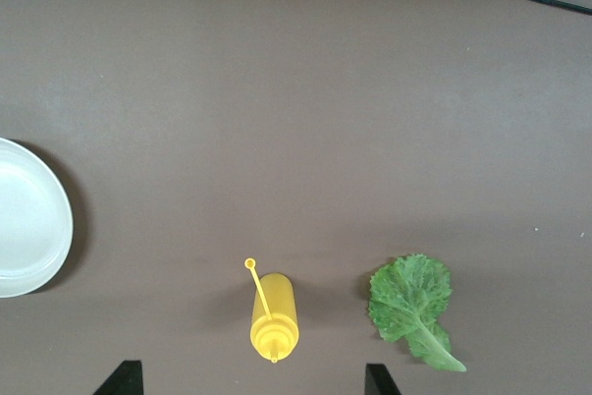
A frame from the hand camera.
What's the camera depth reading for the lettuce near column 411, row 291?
0.493 m
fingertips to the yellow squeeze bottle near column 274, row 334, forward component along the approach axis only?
0.192 m
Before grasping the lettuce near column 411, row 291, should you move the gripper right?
Yes
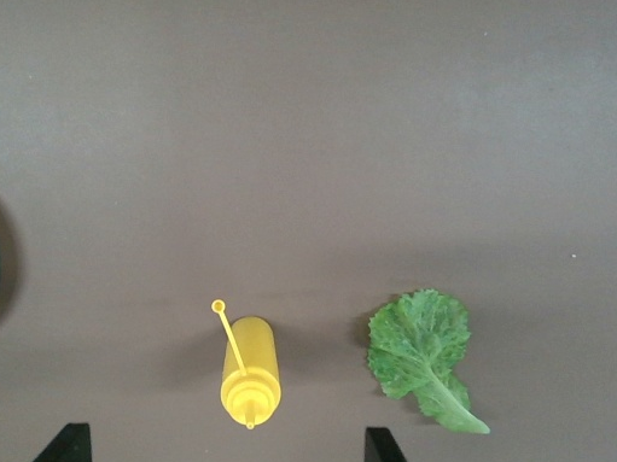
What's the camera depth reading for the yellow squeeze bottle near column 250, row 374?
0.366 m
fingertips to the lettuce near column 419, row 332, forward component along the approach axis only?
0.323 m
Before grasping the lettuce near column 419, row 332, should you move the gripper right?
Yes
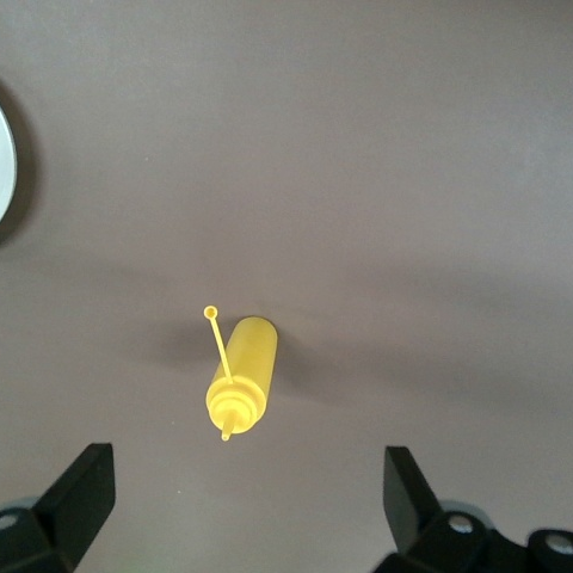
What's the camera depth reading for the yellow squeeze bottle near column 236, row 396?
0.349 m
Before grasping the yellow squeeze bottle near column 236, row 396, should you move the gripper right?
No
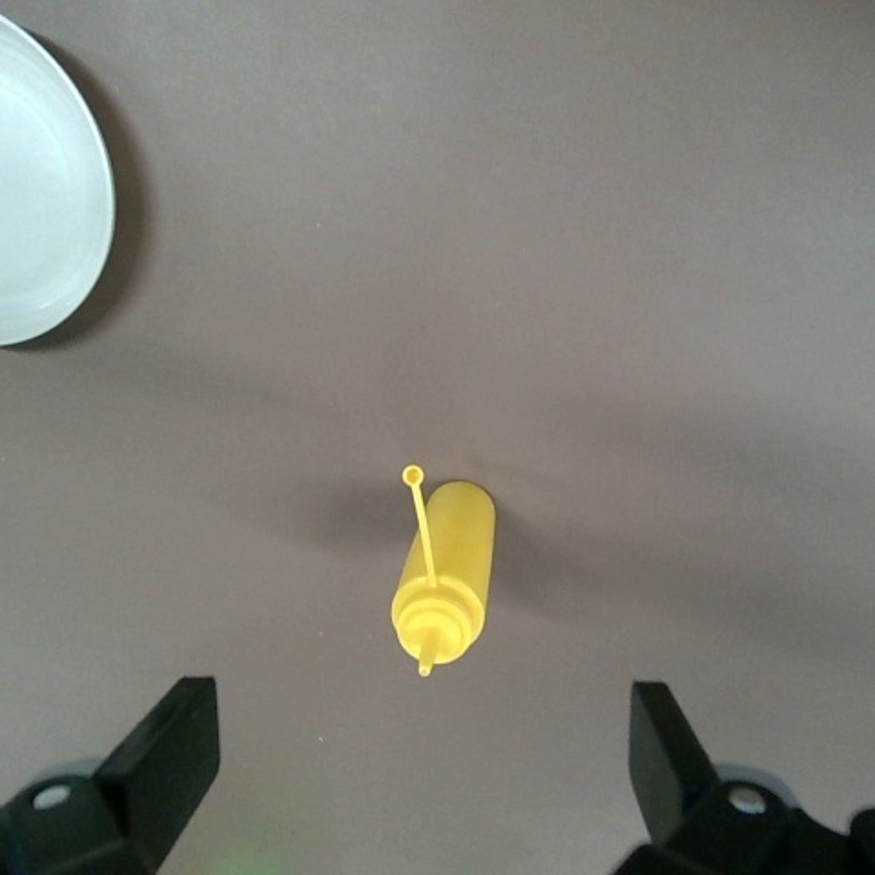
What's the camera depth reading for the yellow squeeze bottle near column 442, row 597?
0.346 m
